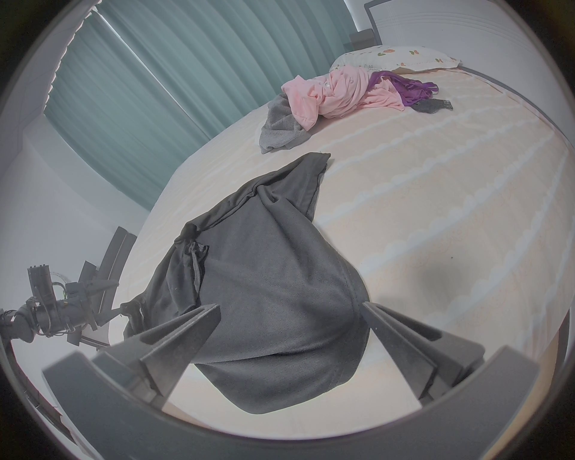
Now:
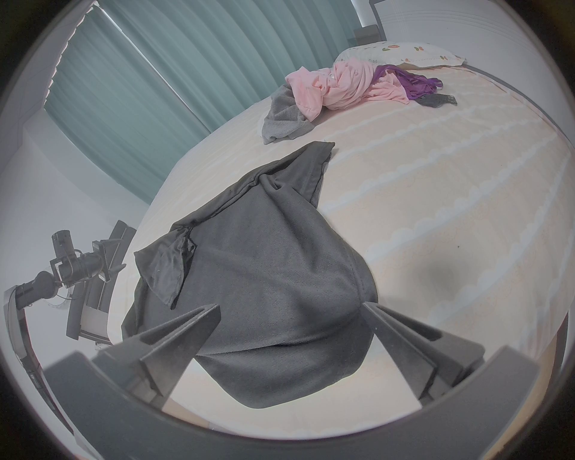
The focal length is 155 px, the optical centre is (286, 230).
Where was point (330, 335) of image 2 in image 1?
[325, 346]
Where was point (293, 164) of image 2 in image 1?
[290, 176]
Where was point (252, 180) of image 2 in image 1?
[250, 191]
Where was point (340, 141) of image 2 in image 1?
[336, 151]
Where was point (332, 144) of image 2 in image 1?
[328, 155]
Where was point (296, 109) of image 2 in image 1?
[293, 119]
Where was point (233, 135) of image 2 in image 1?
[231, 143]
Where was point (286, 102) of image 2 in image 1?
[282, 112]
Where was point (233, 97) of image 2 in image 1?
[231, 104]
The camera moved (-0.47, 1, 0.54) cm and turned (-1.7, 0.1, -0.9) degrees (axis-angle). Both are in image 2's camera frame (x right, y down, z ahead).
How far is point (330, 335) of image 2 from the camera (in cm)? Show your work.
In image 1: (325, 346)
Lens distortion: too large to triangulate
Depth ≈ 11.0 cm
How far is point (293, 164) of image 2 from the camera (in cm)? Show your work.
In image 1: (290, 176)
Lens distortion: small
With the camera's turn undone = (290, 176) rotated by (1.7, -0.1, 0.9) degrees = (291, 171)
Disparity in y = 171 − 164 = 7 px, too small to triangulate
Depth ≈ 22.8 cm
